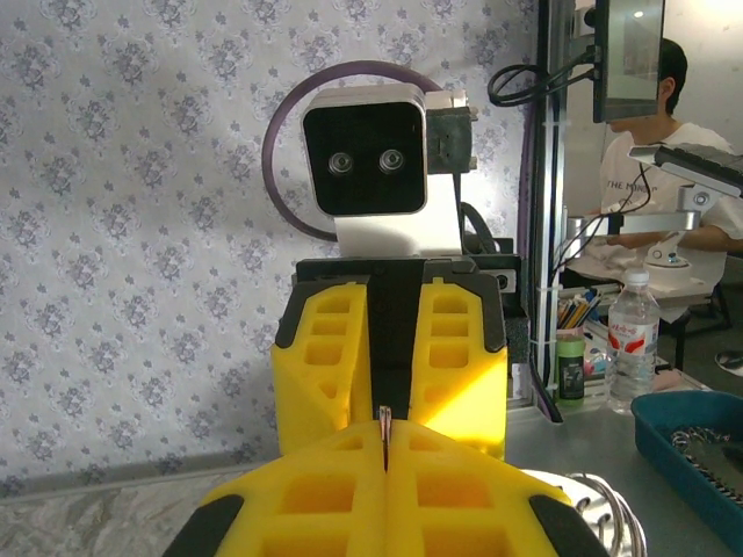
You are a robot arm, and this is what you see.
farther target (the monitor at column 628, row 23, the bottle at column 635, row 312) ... The bottle.
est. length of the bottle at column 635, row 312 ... 22.8 cm.
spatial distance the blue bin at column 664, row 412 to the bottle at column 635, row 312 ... 14.3 cm.
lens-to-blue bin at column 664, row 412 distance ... 63.0 cm.
